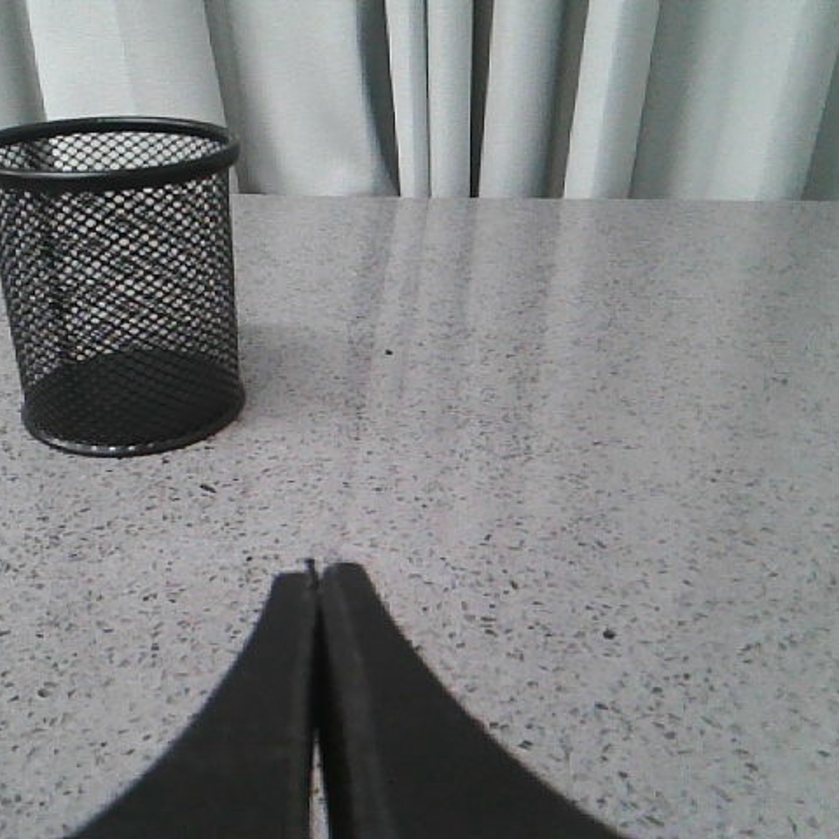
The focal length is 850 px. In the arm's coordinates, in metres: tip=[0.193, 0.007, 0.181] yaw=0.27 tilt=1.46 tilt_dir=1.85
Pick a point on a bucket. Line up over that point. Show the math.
Bucket: at (109, 285)
Going straight down, the gripper lands: below the image
Error right in the image ≈ -0.065 m
Error up in the image ≈ 0.164 m
Image right, in the arm's axes = (cos(yaw), sin(yaw)) = (cos(0.27), sin(0.27)) = (0.964, 0.267)
Image up, in the arm's axes = (-sin(yaw), cos(yaw)) = (-0.267, 0.964)
Move = error right × image right + error up × image up = -0.065 × (0.964, 0.267) + 0.164 × (-0.267, 0.964) = (-0.106, 0.141) m
Goal = tip + move = (0.193, 0.007) + (-0.106, 0.141) = (0.087, 0.148) m
Distance to move = √((-0.106)² + 0.141²) = 0.176 m
Lined up already (within 0.02 m)? 0.176 ≥ 0.02, so no
